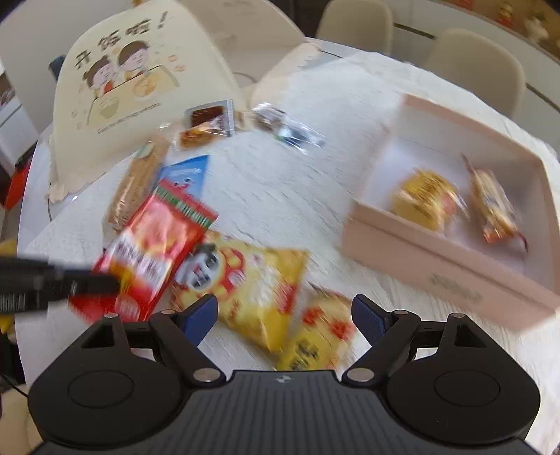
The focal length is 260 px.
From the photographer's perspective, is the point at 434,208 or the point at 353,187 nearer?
the point at 434,208

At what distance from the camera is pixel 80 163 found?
1.069 ft

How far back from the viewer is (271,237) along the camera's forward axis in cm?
23.5

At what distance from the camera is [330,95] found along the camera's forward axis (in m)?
0.37

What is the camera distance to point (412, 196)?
0.680ft

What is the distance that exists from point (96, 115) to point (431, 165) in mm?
488

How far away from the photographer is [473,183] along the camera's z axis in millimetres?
214

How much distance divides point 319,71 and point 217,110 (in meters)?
0.22

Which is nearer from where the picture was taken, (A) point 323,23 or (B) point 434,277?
(B) point 434,277

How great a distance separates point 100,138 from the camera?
320mm

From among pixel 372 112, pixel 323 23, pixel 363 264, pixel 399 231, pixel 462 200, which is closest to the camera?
pixel 399 231

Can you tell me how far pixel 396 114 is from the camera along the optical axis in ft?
0.79

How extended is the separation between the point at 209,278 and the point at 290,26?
2.038ft

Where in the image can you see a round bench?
(287, 182)

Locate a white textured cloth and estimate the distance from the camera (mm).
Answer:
[265,174], 280 mm

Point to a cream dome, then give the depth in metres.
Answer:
[139,87], 0.303 metres

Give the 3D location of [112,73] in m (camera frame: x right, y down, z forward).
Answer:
(-0.265, -0.252, 0.281)

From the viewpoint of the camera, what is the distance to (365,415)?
0.04 m

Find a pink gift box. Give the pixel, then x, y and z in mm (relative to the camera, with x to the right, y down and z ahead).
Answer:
[451, 259], at (113, 16, 149)

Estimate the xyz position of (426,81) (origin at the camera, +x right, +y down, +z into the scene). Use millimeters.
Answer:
(292, -314, 403)

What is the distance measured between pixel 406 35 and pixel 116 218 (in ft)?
4.43
